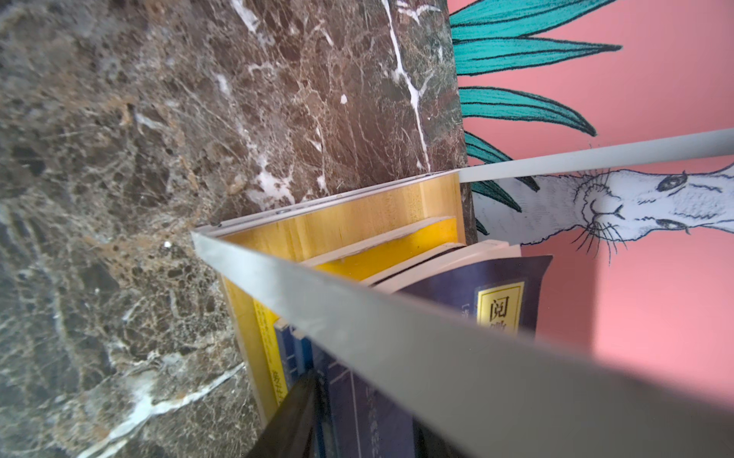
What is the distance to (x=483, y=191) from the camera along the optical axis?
0.323 m

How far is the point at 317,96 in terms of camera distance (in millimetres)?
174

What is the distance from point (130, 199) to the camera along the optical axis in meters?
0.114

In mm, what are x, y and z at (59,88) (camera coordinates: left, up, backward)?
(118, 54, -100)

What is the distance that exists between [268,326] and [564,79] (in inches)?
12.25

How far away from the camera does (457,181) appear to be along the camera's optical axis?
225 millimetres

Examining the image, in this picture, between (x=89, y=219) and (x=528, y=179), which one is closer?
(x=89, y=219)

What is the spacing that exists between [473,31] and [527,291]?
271 mm

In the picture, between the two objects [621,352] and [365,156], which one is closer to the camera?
[365,156]

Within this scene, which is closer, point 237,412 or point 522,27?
point 237,412

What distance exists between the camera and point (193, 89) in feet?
0.421

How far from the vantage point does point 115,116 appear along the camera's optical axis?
0.110m

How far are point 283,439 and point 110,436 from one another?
11.1 cm

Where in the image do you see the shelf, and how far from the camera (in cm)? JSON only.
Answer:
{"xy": [358, 214], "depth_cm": 15.3}

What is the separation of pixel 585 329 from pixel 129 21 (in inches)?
17.49

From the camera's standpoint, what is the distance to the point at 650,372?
26.6 cm

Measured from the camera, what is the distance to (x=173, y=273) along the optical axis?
12.5cm

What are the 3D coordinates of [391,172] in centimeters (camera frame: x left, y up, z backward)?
(-2.4, 5.2, -22.4)
